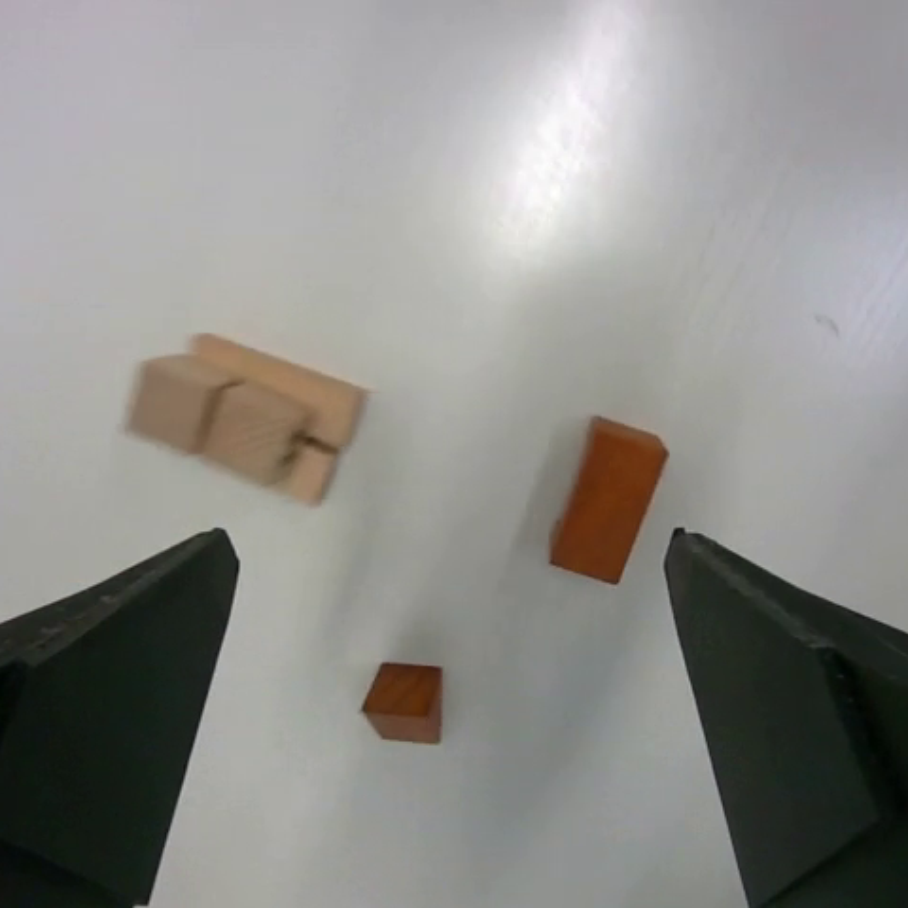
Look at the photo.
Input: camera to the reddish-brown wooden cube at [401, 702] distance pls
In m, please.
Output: 0.335m
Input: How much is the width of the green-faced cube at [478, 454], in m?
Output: No green-faced cube in view
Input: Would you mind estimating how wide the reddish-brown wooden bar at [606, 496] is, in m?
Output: 0.031m
